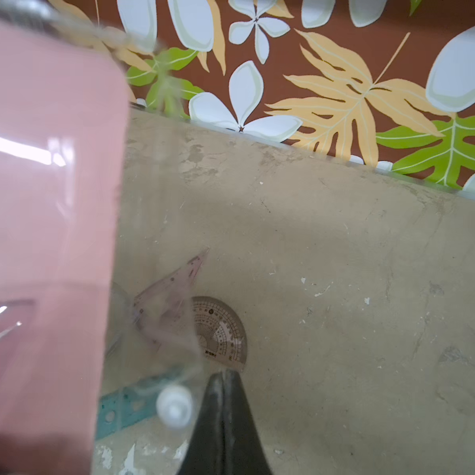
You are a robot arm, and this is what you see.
axial distance tip to the protractor: 14.5 centimetres
